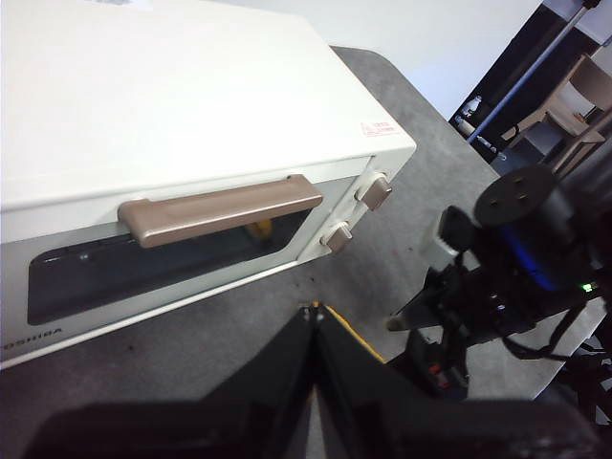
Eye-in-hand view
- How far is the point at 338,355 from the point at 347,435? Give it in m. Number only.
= 0.020
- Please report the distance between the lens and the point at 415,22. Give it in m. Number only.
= 1.142
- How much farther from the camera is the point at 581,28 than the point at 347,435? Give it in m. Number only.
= 1.393
